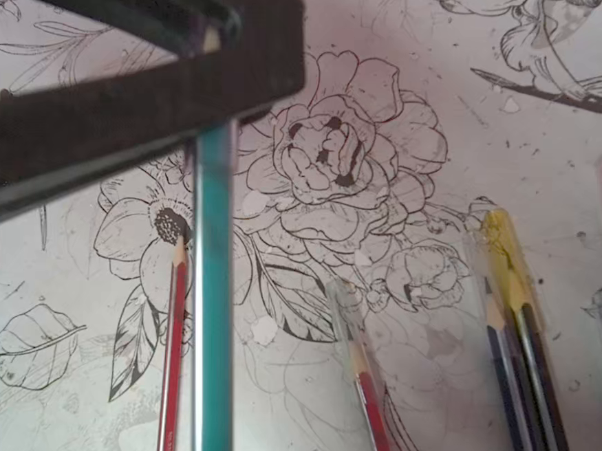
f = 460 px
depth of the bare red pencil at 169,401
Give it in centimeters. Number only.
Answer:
19.6
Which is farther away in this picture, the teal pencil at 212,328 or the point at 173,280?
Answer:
point at 173,280
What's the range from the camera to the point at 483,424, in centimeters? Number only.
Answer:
19.1
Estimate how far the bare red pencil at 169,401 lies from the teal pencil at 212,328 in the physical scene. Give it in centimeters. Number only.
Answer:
12.0
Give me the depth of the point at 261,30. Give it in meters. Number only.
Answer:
0.078
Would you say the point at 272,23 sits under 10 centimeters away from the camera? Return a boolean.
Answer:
true
